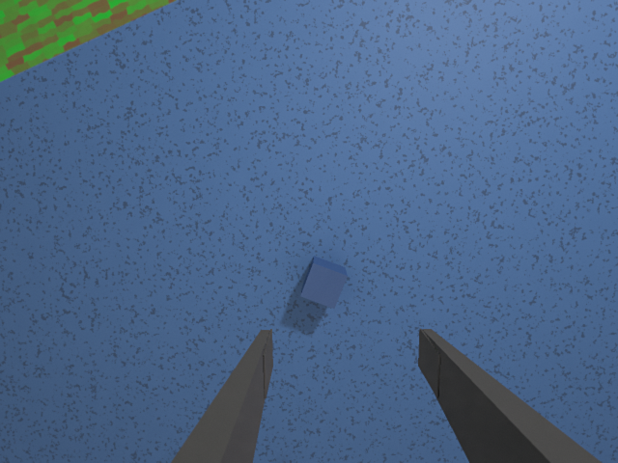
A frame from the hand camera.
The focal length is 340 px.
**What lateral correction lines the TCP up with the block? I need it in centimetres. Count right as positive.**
-0.7

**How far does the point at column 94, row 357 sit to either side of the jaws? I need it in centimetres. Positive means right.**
-18.7

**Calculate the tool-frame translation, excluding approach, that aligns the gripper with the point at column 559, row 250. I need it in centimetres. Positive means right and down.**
[16.3, -2.4]

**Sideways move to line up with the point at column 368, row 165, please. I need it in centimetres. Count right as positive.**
2.5

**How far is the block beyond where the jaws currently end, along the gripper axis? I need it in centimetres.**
8.1

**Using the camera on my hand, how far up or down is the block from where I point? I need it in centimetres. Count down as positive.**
-0.5

